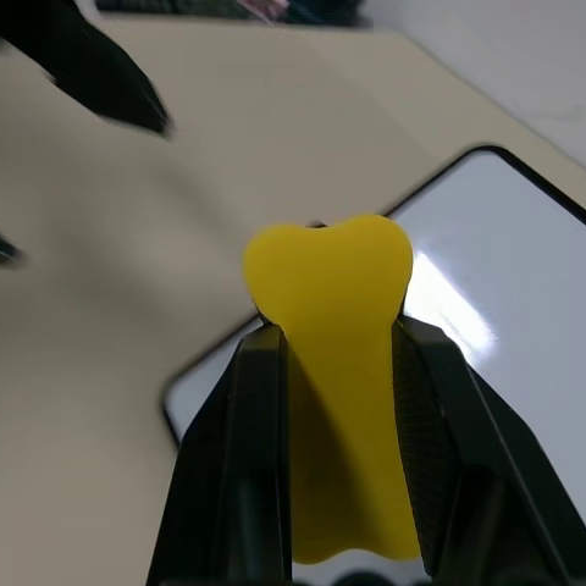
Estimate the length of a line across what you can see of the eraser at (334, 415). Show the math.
Physical size ≈ 6.4 cm
Opposite edges: (325, 225), (341, 551)
Size in pixels = √((341 - 325)² + (551 - 225)²) = 326 px
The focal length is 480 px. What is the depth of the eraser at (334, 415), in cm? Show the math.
Depth = focal length · physical size / size in pixels = 480 · 6.4 / 326 = 9.4 cm
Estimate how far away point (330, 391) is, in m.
0.096
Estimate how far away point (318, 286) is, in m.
0.097
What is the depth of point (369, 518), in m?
0.094
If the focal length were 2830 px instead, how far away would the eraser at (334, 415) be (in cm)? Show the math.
Depth = focal length · physical size / size in pixels = 2830 · 6.4 / 326 = 55.6 cm
